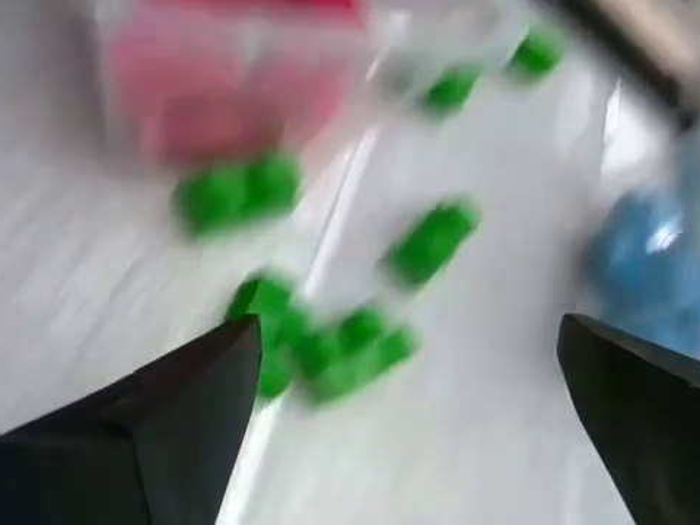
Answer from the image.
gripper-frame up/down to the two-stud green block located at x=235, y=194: Up: 3 mm
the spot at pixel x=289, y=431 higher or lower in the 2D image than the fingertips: Lower
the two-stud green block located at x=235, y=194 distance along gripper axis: 147 mm
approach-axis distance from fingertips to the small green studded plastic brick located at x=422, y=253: 191 mm
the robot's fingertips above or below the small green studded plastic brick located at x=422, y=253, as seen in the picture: Below
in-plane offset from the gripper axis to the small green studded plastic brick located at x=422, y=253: Right: 28 mm / down: 44 mm
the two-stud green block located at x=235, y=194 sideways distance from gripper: Left: 77 mm
